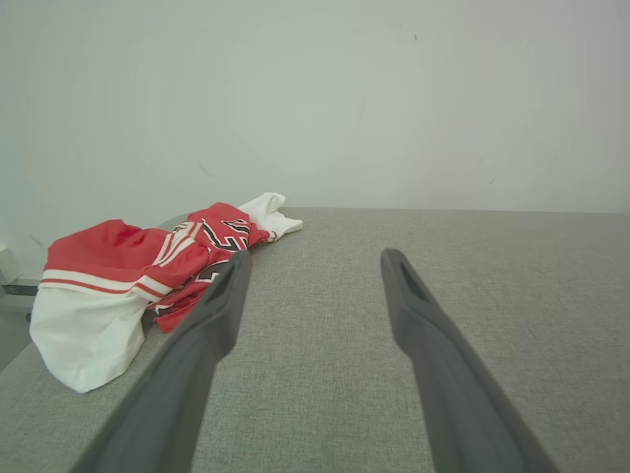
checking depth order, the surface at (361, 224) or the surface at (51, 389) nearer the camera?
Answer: The surface at (51, 389) is in front.
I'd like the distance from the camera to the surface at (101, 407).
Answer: Its depth is about 22.2 cm.
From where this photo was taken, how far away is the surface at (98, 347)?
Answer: Estimated at 24.5 cm.
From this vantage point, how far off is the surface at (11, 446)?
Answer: The camera is 20.3 cm from the surface at (11, 446).
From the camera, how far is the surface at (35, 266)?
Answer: 78.9 cm.
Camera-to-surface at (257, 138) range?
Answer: It's 60.6 cm away.
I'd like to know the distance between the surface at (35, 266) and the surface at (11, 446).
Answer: 78.1 cm
